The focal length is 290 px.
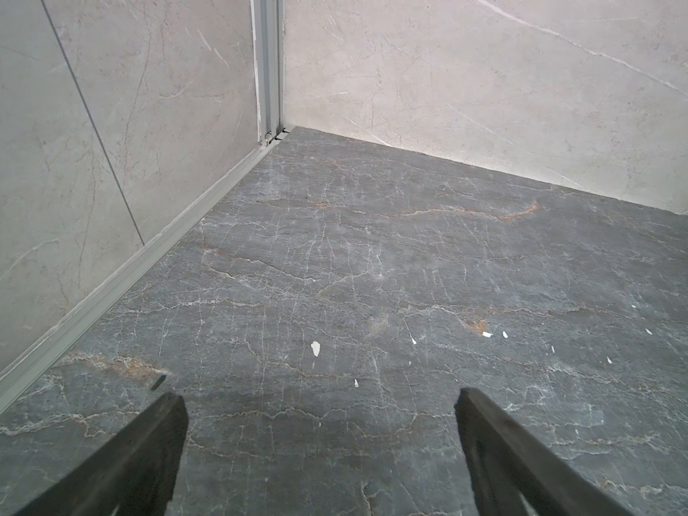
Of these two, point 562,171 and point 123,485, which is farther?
point 562,171

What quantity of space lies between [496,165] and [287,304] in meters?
0.383

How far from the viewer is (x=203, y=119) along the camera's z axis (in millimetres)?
336

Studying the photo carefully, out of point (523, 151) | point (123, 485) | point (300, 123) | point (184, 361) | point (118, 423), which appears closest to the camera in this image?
point (123, 485)

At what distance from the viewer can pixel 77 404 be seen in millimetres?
157

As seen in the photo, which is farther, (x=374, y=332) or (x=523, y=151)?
(x=523, y=151)

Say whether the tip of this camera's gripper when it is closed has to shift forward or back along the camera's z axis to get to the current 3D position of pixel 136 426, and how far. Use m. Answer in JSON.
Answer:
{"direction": "back", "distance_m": 0.026}

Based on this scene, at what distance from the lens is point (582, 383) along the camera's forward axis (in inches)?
8.41

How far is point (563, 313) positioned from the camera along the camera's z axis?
254mm

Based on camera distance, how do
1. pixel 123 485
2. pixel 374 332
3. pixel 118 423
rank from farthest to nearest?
pixel 374 332 > pixel 118 423 > pixel 123 485

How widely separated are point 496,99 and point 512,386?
34.9 cm

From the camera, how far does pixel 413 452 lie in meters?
0.169

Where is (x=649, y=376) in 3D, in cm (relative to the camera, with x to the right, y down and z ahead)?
(21.4, 7.8, 22.5)

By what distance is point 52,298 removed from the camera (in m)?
0.225

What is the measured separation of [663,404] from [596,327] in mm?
55

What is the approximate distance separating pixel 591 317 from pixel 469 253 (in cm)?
10.2

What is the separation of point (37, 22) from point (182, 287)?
0.188 m

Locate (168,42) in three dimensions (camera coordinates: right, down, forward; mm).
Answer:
(-173, -199, 263)

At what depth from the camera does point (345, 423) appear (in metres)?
0.173

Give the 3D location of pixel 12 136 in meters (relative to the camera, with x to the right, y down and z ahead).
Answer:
(-0.220, -0.075, 0.171)

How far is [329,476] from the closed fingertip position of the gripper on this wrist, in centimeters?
8.3

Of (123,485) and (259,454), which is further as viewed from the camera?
(259,454)

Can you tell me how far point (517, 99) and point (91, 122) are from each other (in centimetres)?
47.4

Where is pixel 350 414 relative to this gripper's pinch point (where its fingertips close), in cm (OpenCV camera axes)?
(1.1, 4.1, 8.0)

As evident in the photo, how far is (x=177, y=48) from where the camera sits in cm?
27.6

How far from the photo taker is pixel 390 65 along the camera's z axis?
1.300 ft

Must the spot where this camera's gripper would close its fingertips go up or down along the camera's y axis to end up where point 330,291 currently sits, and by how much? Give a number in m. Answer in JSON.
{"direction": "up", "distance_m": 0.022}
